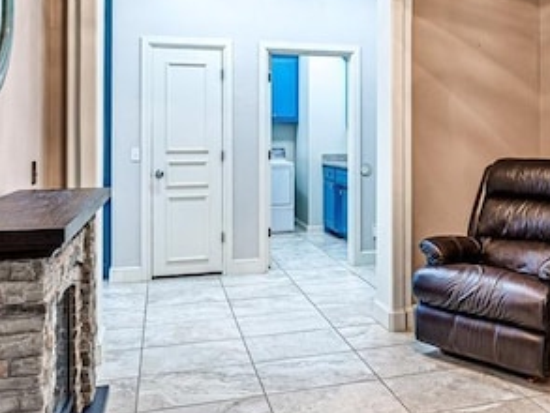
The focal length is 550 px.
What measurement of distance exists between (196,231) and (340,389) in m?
2.72

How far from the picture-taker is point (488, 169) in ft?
12.1

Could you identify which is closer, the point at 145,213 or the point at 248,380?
the point at 248,380

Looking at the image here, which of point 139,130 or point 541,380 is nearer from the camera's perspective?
point 541,380

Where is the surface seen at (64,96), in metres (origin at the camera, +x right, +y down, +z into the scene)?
(-1.17, -0.64, 3.20)

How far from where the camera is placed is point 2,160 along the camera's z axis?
232 centimetres

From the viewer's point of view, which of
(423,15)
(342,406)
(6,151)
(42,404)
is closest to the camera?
(42,404)

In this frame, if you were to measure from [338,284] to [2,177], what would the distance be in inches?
129

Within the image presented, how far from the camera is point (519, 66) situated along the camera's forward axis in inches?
150

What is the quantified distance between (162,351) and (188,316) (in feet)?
2.23

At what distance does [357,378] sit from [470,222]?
54.0 inches

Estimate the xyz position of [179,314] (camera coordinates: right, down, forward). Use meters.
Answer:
(-0.68, 0.77, 4.33)

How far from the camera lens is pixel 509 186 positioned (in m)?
3.54

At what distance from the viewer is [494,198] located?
143 inches

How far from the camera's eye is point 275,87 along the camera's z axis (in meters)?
7.82

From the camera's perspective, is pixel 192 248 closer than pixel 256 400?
No

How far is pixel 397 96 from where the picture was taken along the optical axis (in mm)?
3619

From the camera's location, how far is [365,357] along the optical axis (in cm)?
338

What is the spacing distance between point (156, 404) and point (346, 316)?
5.38 feet

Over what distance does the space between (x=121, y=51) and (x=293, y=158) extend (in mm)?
3757

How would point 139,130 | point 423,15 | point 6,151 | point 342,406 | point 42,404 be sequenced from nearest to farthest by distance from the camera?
point 42,404
point 6,151
point 342,406
point 423,15
point 139,130

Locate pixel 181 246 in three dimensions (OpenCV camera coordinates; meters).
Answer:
(-0.84, 0.34, 5.36)

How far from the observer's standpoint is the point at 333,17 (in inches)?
213
